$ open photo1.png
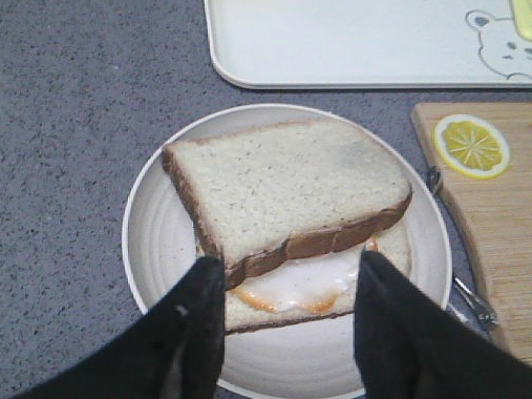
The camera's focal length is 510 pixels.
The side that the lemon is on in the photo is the right.
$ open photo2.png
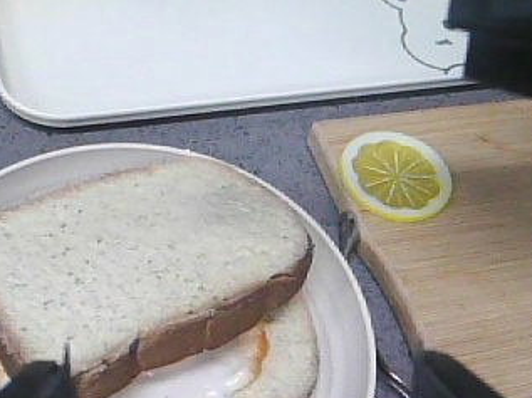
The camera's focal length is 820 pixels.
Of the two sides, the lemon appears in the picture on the right.
